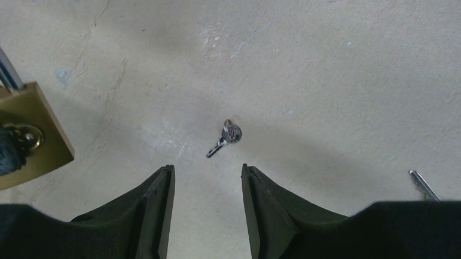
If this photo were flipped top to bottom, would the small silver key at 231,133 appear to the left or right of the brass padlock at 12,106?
right
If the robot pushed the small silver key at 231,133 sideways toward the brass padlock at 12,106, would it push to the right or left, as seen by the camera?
left
